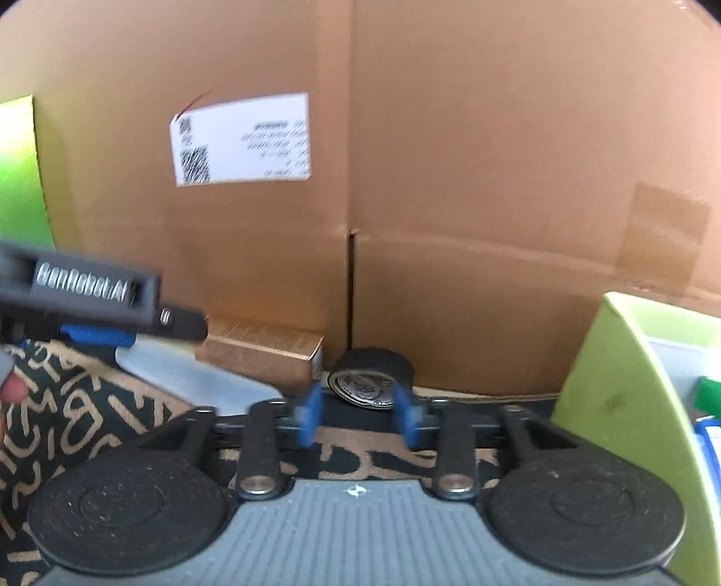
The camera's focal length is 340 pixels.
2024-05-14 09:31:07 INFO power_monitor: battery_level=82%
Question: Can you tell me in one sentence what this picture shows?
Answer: A gripper faces a small brown box, a round black object and a long translucent item on a dark patterned surface, with large brown cardboard behind them and a green container to the right.

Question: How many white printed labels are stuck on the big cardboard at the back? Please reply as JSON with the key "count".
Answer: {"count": 1}

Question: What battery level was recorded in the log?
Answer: The recorded battery level was 82%.

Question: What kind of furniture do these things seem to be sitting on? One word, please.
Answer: Table

Question: Determine whether the brown box near 264,350 is positioned farther from the camera than pixel 321,456. (Y/N)
Answer: Y

